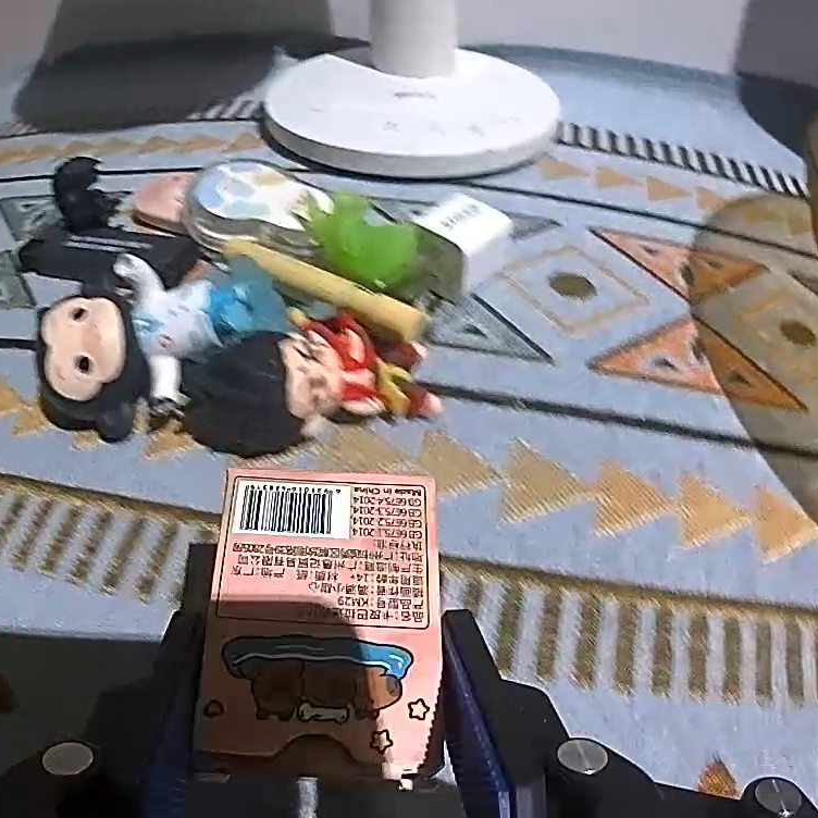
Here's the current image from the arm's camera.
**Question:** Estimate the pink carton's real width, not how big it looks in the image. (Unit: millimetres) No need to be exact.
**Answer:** About 38 millimeters.

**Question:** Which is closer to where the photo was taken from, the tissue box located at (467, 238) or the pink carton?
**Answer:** The pink carton.

